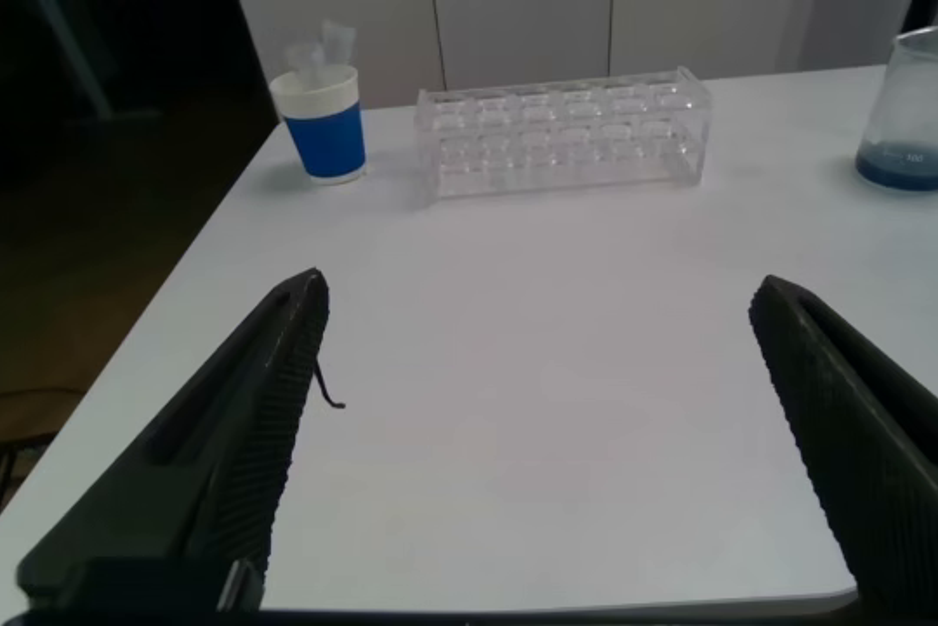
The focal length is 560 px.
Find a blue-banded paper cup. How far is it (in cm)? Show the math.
Location: (320, 112)
Edge pixels: (315, 89), (333, 183)
Size in the image = √((333 - 315)² + (183 - 89)²) = 96 px
Physical size ≈ 8.5 cm
Distance = focal length · physical size / size in the image = 560 · 8.5 / 96 = 49.6 cm
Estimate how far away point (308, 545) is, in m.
0.260
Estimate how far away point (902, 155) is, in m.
0.426
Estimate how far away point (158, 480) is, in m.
0.068
